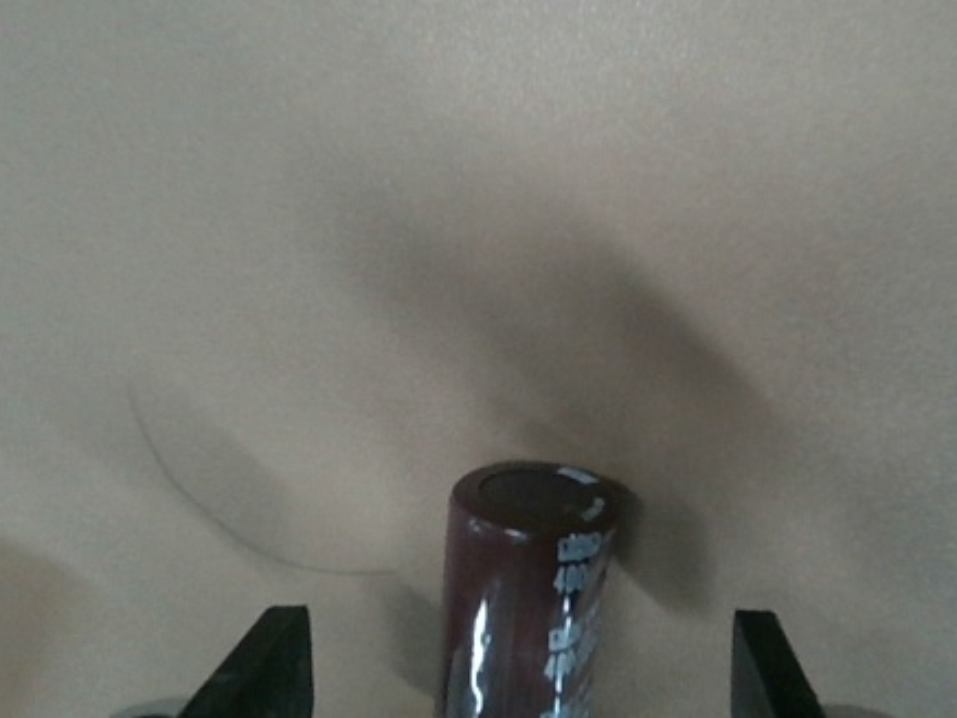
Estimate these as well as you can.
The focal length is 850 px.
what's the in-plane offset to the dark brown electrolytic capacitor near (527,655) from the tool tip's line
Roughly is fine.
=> right 0 centimetres, up 1 centimetre
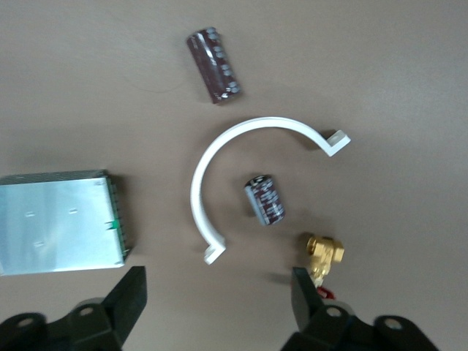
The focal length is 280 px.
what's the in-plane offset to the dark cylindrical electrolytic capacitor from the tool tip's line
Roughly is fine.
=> right 4 centimetres, up 3 centimetres
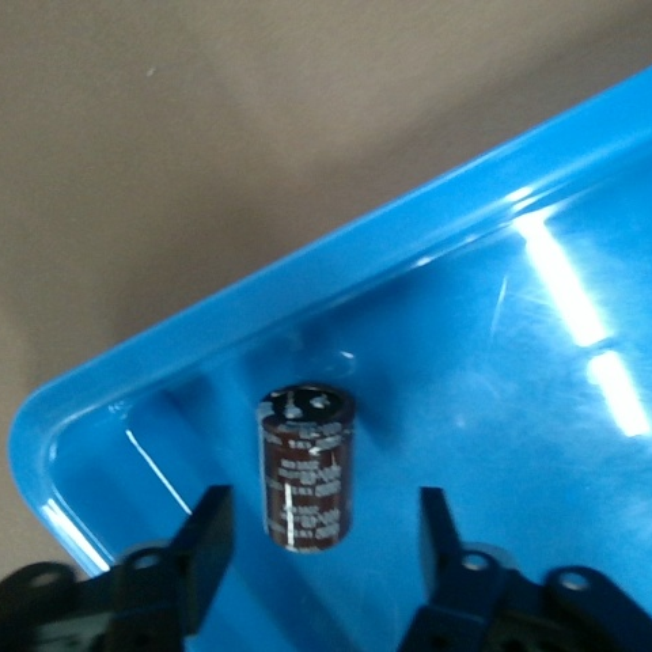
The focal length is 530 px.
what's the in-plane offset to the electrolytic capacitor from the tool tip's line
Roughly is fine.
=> left 0 centimetres, up 3 centimetres
